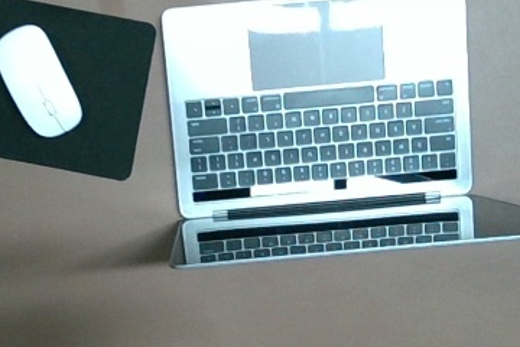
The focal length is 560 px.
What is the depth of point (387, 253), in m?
0.587
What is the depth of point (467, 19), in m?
0.561
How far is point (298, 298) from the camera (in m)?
0.591
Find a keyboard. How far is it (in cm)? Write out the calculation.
Position in the image: (335, 135)
Opposite edges: (188, 151), (454, 126)
Size in pixels = √((454 - 188)² + (151 - 126)²) = 267 px
Real size ≈ 27.1 cm
Depth = focal length · real size / size in pixels = 560 · 27.1 / 267 = 56.8 cm
